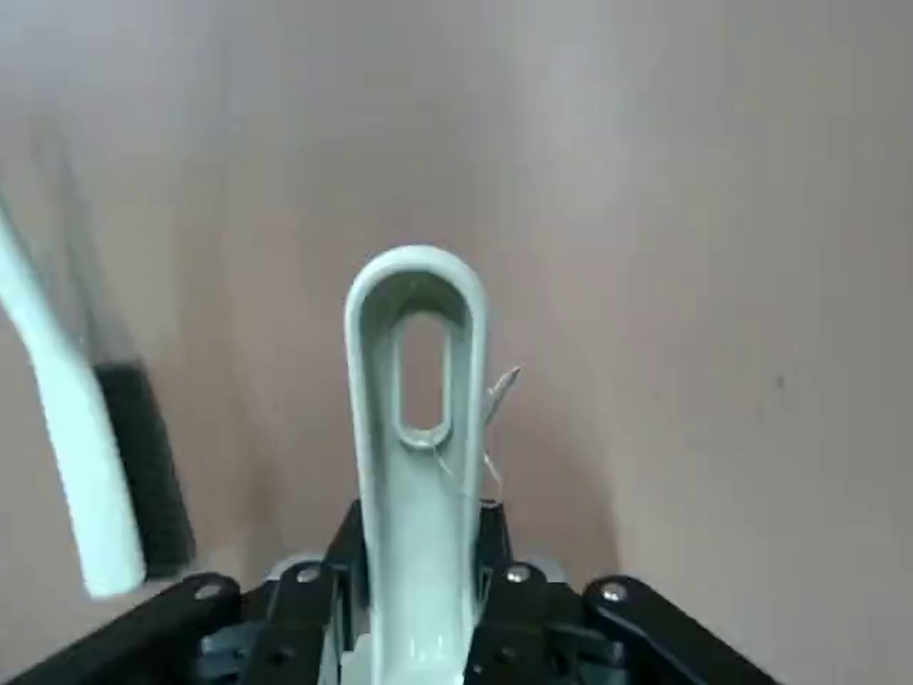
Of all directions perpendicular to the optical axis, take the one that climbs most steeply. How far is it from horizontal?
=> about 8 deg
